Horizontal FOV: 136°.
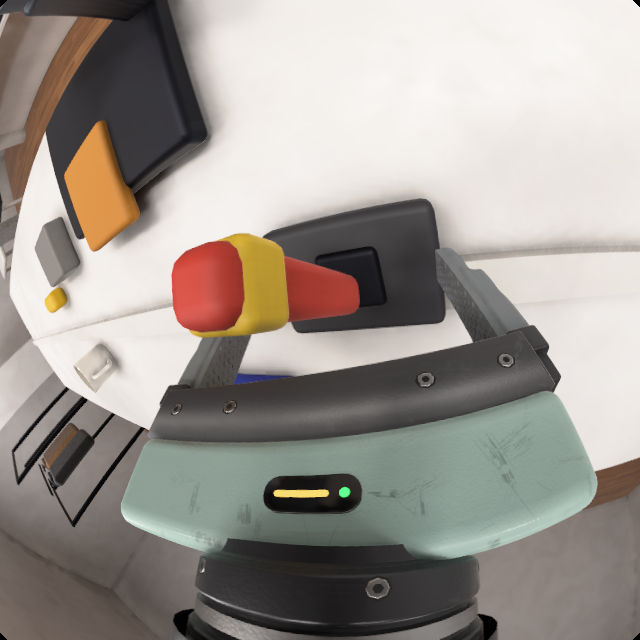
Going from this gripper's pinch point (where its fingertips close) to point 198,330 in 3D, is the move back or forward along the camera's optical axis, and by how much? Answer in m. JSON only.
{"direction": "back", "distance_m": 0.078}

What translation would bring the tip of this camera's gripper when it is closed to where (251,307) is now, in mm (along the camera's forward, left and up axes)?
(-80, 30, -16)

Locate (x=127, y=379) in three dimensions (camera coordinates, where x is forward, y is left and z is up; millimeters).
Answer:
(576, 509, -157)

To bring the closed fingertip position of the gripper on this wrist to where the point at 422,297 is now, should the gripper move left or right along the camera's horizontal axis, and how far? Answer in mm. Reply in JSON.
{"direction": "right", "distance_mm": 66}

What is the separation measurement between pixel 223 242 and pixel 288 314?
3.2cm

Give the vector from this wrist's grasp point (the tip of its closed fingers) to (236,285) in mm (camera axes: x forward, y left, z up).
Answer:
(-83, 33, -11)

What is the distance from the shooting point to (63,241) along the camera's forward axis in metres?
0.32

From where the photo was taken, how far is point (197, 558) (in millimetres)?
3013

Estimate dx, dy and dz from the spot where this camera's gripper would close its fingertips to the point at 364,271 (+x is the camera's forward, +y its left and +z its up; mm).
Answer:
(41, -21, 16)

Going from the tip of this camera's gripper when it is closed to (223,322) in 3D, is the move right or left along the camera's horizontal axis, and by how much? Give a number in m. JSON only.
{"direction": "left", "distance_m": 0.037}

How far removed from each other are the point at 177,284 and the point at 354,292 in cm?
11.4

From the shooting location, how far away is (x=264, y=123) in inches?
6.85

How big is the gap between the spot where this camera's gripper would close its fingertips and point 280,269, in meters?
0.07

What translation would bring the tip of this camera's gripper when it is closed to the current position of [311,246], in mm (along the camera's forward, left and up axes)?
(48, 18, 36)

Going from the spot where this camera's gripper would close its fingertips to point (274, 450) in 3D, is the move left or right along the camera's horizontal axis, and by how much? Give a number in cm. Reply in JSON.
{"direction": "left", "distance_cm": 2.1}

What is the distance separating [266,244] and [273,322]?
24 mm

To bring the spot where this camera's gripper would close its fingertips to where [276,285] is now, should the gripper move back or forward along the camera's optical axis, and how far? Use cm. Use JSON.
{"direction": "back", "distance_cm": 7.0}

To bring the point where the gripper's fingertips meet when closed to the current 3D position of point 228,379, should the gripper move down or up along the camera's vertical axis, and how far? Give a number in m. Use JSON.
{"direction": "down", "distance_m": 0.048}

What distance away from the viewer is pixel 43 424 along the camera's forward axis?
2362 mm

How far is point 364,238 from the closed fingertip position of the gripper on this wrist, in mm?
54
